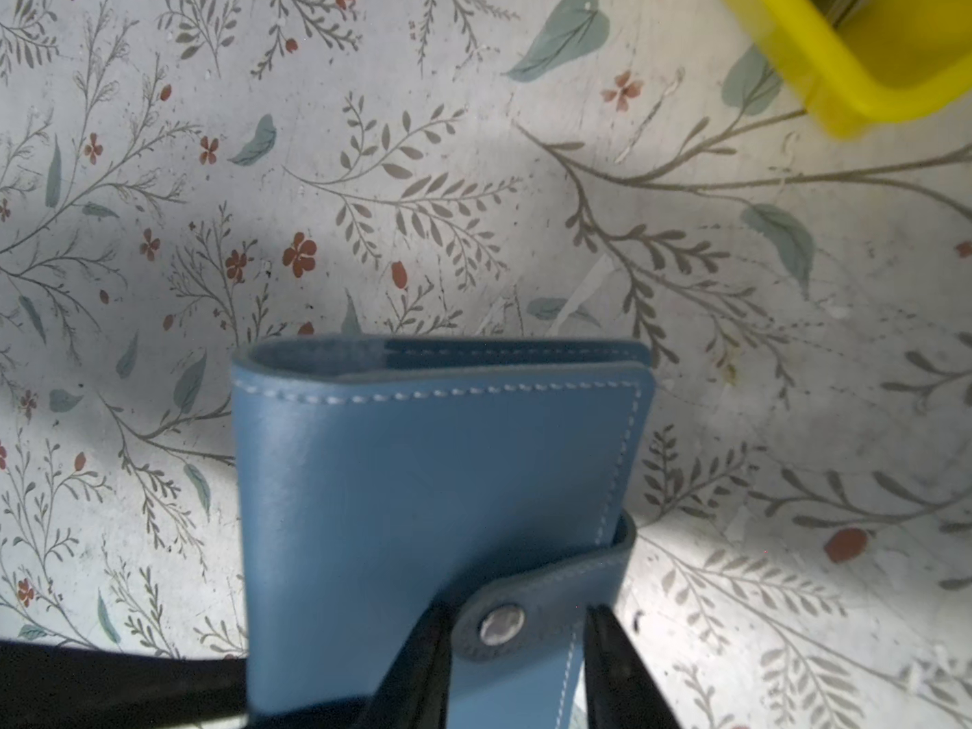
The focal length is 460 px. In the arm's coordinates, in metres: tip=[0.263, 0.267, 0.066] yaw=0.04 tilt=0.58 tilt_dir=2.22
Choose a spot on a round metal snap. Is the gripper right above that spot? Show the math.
Round metal snap: at (504, 621)
Spot straight below the gripper: (526, 633)
Gap right in the picture ≈ -0.003 m
Gap up in the picture ≈ 0.004 m
Picture right, in the arm's axes = (cos(yaw), sin(yaw)) = (cos(0.04), sin(0.04)) = (0.999, 0.040)
Picture up, in the arm's axes = (-sin(yaw), cos(yaw)) = (-0.040, 0.999)
Move = gap right × picture right + gap up × picture up = -0.003 × (0.999, 0.040) + 0.004 × (-0.040, 0.999) = (-0.003, 0.004) m
New position = tip + move = (0.263, 0.267) + (-0.003, 0.004) = (0.260, 0.271) m
Distance to move = √((-0.003)² + 0.004²) = 0.005 m
Lined up (within 0.02 m)? 0.005 < 0.02, so yes
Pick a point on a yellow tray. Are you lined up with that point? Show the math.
Yellow tray: at (951, 22)
Spot straight below the gripper: (526, 633)
Gap right in the picture ≈ 0.088 m
Gap up in the picture ≈ 0.128 m
Picture right, in the arm's axes = (cos(yaw), sin(yaw)) = (cos(0.04), sin(0.04)) = (0.999, 0.040)
Picture up, in the arm's axes = (-sin(yaw), cos(yaw)) = (-0.040, 0.999)
Move = gap right × picture right + gap up × picture up = 0.088 × (0.999, 0.040) + 0.128 × (-0.040, 0.999) = (0.083, 0.131) m
New position = tip + move = (0.263, 0.267) + (0.083, 0.131) = (0.346, 0.398) m
Distance to move = √(0.083² + 0.131²) = 0.155 m
Lined up (within 0.02 m)? 0.155 ≥ 0.02, so no
